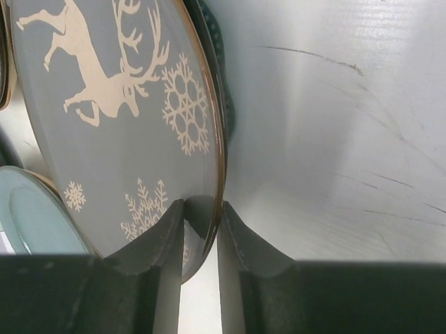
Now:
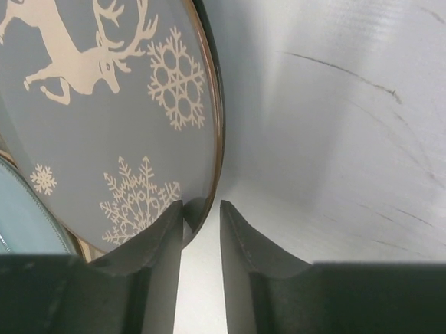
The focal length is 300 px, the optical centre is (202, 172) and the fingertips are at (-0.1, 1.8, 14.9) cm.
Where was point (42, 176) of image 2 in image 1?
[74, 193]
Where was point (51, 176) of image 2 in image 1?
[82, 193]
